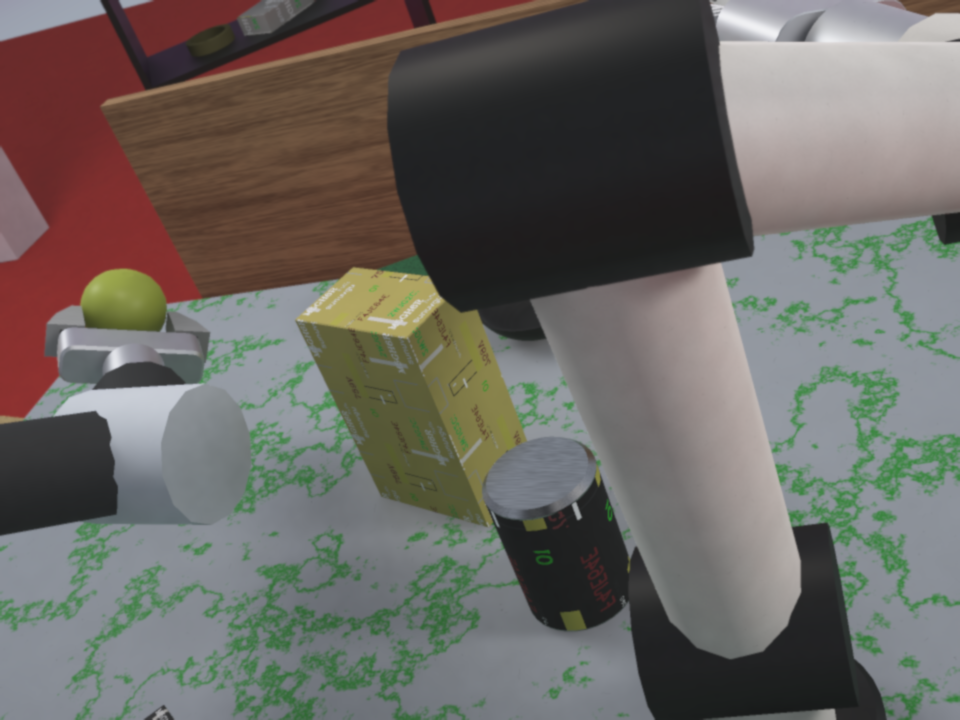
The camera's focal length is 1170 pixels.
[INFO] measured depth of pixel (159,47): 5099 mm
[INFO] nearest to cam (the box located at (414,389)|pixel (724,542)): pixel (724,542)
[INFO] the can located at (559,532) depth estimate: 708 mm
